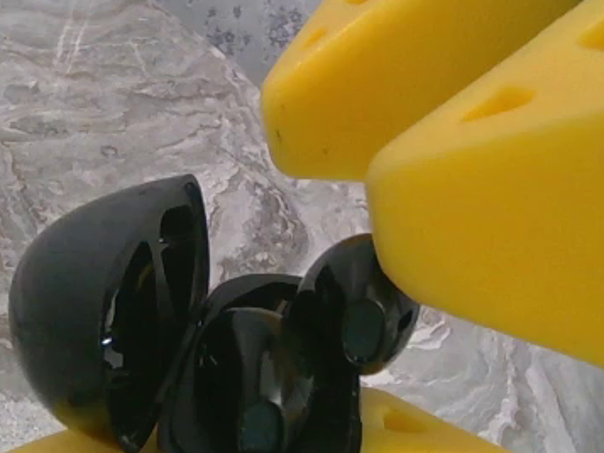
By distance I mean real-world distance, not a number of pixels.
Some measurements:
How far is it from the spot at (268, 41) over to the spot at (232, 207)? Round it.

Roughly 30 cm

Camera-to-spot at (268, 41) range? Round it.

Roughly 72 cm

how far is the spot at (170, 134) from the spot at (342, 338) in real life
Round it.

Roughly 46 cm

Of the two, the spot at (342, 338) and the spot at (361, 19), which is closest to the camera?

The spot at (342, 338)

